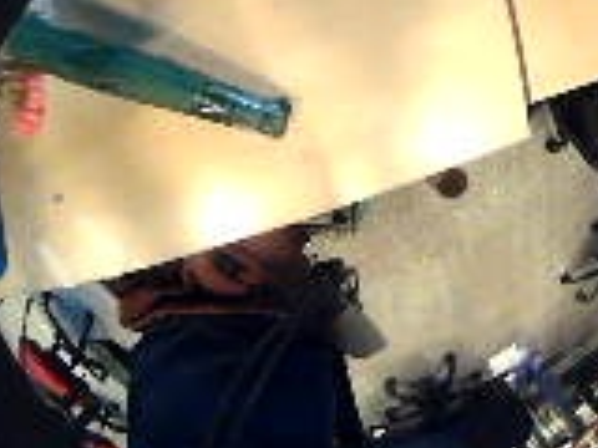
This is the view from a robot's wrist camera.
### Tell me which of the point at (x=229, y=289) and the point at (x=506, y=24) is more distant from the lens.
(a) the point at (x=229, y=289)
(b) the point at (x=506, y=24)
a

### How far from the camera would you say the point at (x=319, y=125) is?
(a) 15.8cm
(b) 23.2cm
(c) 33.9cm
b

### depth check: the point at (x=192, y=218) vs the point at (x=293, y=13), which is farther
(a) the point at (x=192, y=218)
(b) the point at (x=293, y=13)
a

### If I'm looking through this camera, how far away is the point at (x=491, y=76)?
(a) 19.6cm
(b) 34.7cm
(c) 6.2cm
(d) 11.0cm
a

